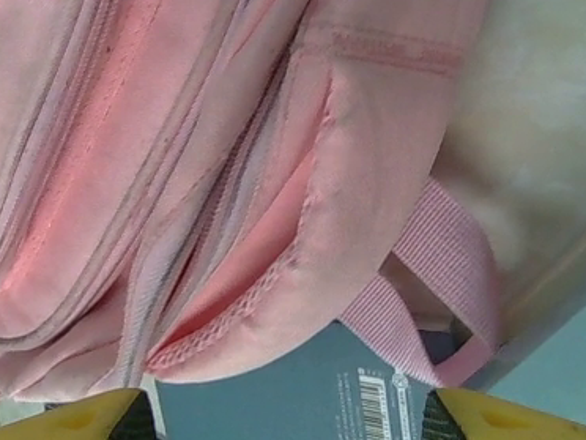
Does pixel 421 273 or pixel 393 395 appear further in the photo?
pixel 393 395

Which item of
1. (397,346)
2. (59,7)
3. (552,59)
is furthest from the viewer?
(397,346)

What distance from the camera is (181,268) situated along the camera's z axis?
6.77 inches

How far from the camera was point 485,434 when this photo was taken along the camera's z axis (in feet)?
0.249

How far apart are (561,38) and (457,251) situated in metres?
0.069

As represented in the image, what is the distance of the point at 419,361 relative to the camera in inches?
8.19

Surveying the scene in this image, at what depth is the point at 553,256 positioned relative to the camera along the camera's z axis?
0.193m

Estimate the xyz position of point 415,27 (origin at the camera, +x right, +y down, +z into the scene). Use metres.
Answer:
(0.031, -0.049, 0.154)

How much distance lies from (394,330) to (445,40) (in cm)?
9.7

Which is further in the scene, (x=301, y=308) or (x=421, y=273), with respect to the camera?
(x=421, y=273)

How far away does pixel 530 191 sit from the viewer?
191mm

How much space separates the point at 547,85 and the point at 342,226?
3.01 inches

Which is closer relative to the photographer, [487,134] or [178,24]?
[178,24]

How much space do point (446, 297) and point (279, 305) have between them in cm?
5.6

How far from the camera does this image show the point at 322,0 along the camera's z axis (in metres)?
0.145

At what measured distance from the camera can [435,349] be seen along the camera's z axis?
0.699ft

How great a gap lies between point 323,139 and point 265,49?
0.085ft

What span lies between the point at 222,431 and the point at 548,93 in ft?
0.642

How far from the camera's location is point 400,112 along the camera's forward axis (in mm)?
157

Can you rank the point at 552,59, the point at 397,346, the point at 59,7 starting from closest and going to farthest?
1. the point at 59,7
2. the point at 552,59
3. the point at 397,346

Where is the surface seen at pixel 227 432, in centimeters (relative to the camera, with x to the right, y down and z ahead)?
(-2.9, 9.4, 27.8)

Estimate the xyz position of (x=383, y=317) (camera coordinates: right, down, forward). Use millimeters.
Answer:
(30, 32, 209)

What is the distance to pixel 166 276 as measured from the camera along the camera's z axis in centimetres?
17.0
